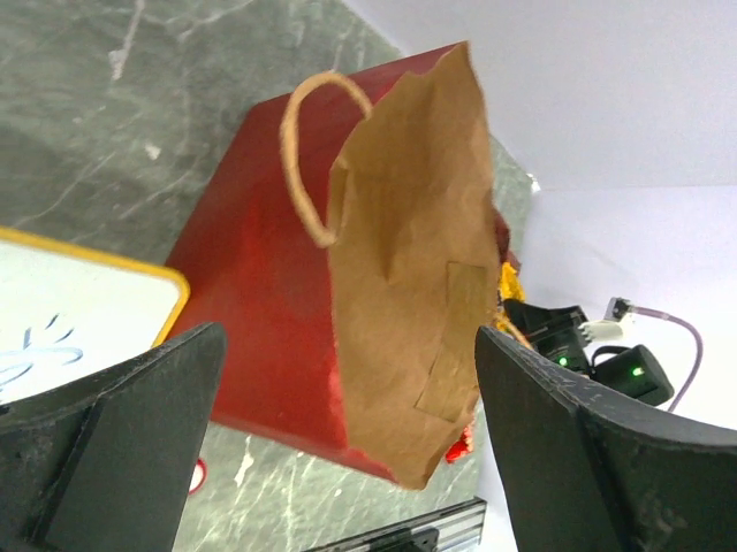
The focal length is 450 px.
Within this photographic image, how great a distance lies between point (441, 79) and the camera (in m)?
0.304

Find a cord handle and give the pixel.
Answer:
(289, 142)

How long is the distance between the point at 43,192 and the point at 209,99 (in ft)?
0.575

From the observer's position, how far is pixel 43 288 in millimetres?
263

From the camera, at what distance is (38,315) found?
0.271 meters

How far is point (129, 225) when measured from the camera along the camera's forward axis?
0.406 meters

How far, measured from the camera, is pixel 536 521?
105 millimetres

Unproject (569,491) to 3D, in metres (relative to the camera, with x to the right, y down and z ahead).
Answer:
(0.040, 0.042, 0.088)

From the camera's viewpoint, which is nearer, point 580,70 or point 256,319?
point 256,319

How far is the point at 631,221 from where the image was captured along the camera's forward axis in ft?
2.928

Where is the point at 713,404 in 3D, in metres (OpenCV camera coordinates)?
(0.581, 0.210, 0.748)

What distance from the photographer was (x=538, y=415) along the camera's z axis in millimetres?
103

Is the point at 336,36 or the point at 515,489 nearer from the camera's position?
the point at 515,489

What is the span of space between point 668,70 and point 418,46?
0.320m

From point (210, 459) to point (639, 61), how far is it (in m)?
0.694

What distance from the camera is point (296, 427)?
26.6cm

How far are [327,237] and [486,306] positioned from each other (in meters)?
0.239

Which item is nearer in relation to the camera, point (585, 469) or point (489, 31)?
point (585, 469)
